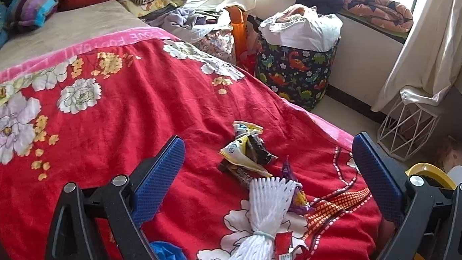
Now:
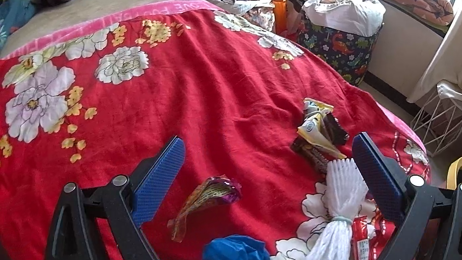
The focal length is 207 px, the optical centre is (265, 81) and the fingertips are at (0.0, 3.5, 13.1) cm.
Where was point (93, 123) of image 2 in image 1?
[55, 148]
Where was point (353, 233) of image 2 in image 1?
[275, 247]
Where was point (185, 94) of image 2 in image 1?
[127, 122]
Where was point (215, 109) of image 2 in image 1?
[150, 135]
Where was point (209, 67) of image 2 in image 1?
[150, 96]
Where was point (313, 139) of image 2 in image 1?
[236, 160]
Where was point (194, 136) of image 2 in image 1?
[131, 158]
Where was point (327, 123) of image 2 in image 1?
[252, 145]
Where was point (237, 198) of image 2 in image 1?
[163, 211]
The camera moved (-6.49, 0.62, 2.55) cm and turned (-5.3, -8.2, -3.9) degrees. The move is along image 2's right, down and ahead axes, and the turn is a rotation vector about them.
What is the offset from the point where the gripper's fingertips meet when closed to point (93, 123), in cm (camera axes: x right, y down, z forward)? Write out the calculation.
Match in image 1: (55, 148)
Lens distortion: too large to triangulate
Estimated depth ≈ 18.9 cm
Right of the camera ≈ -21.9 cm
Down from the camera ≈ 5.3 cm
From the fingertips = (right, down, depth) - fingertips = (-21.9, 5.3, 18.9) - (0.0, 3.5, 13.1) = (-21.9, 1.8, 5.8) cm
Between the fingers? no
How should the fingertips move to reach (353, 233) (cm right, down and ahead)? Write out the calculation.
Match in image 1: (275, 247)
Lens distortion: too large to triangulate
Estimated depth ≈ 15.4 cm
Right of the camera ≈ 9.0 cm
Down from the camera ≈ 15.4 cm
From the fingertips = (right, down, depth) - fingertips = (9.0, 15.4, 15.4) - (0.0, 3.5, 13.1) = (9.0, 11.9, 2.3) cm
Between the fingers? no
